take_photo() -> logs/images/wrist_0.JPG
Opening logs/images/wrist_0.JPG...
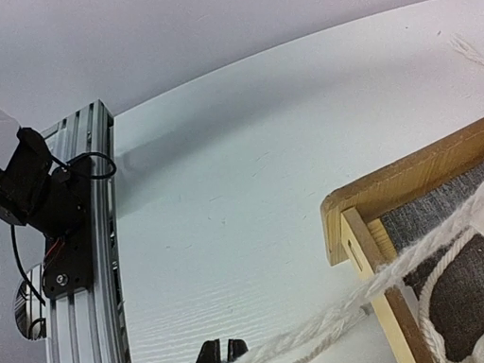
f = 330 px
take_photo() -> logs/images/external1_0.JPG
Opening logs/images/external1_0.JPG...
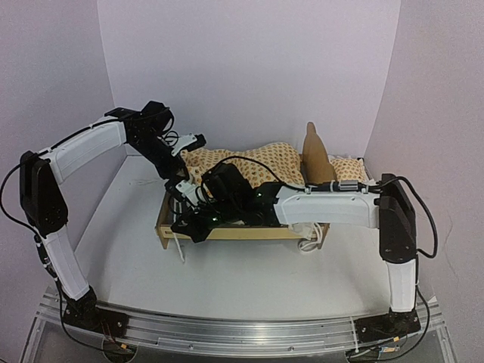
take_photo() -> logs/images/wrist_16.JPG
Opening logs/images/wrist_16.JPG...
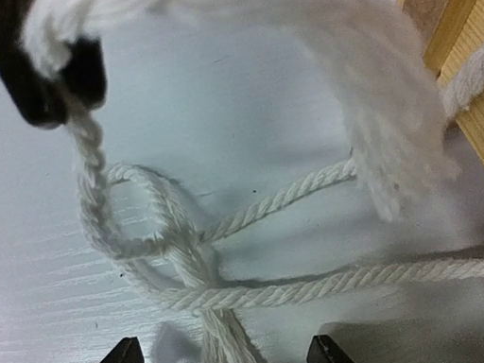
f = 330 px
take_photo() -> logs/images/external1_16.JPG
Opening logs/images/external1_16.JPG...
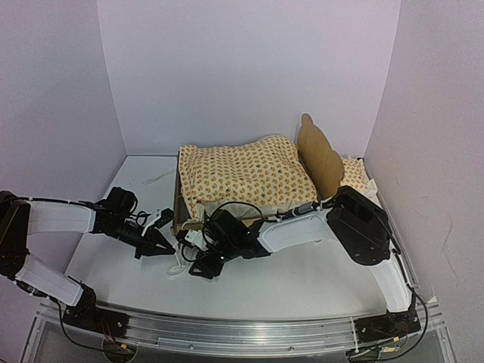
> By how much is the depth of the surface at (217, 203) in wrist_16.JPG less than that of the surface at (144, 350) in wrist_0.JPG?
6.1 in
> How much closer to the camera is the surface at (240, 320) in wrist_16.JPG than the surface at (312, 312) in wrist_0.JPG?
6.0 in
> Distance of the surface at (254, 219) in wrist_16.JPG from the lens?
4.5 in
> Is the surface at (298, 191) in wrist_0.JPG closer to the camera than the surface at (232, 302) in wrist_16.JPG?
no
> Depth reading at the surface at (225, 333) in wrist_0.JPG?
10.4 in
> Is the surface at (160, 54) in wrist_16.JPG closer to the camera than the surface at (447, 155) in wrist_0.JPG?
yes
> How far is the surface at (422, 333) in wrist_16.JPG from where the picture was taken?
3.7 in
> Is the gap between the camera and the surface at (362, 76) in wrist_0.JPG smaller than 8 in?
no
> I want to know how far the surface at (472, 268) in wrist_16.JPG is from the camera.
3.7 in
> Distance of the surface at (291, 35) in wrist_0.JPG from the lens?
18.5 in
